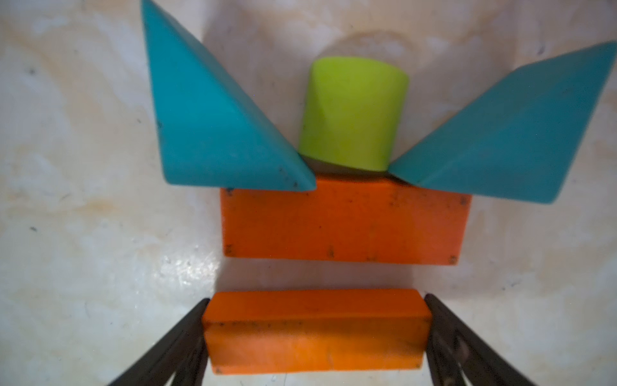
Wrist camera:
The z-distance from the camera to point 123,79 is 8.0 cm.
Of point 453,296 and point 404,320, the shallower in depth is point 404,320.
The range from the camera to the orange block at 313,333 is 8.4 cm.
